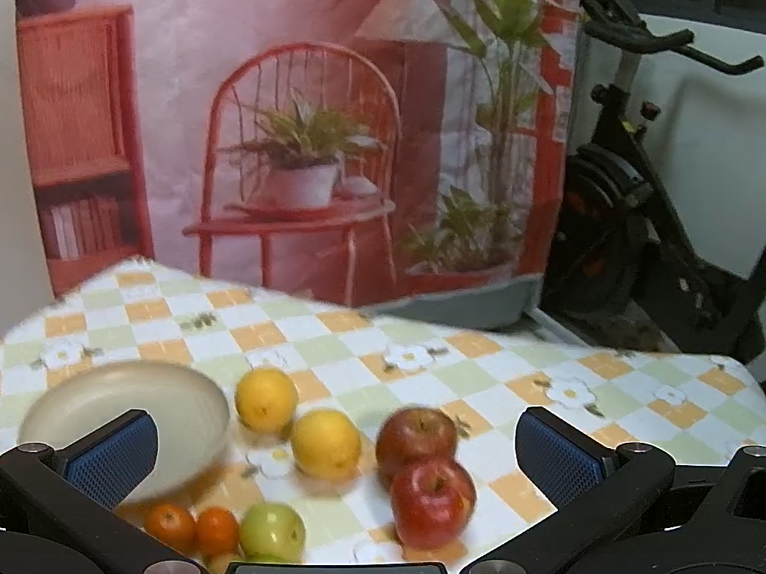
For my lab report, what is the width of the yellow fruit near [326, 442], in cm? That'd be about 5.5 centimeters.
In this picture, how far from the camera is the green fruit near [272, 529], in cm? Estimated at 33.7 centimeters.
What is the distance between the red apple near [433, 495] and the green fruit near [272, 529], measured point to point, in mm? Around 110 millimeters, point to point.
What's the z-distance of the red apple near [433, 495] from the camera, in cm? About 35.0 centimeters from the camera.
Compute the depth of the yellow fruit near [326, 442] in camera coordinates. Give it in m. Approximately 0.413 meters.
